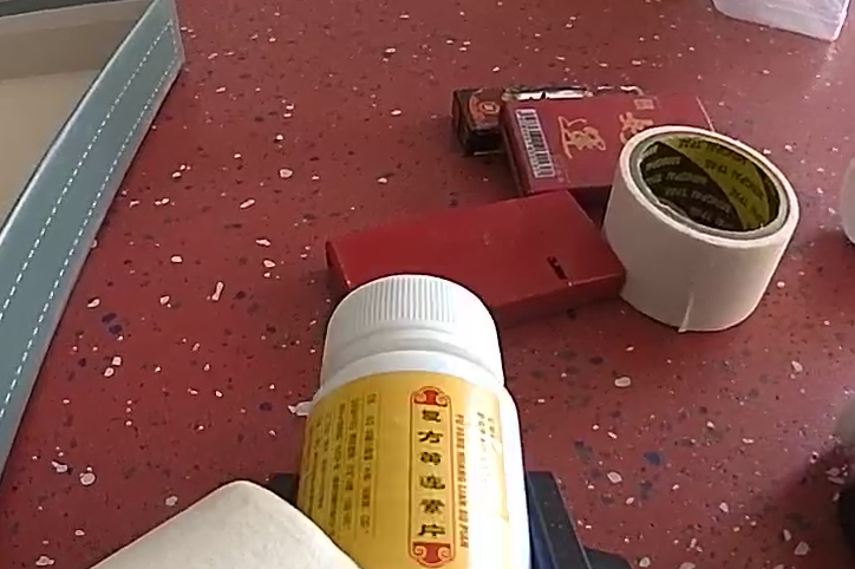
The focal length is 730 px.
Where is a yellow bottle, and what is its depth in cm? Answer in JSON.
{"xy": [416, 453], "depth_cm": 9.5}
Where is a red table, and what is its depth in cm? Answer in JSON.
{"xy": [309, 5], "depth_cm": 29.3}
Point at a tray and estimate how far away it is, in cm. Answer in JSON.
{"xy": [121, 99], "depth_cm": 19.6}
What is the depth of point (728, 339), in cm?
17.1
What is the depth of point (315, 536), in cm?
8.1
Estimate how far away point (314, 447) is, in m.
0.10
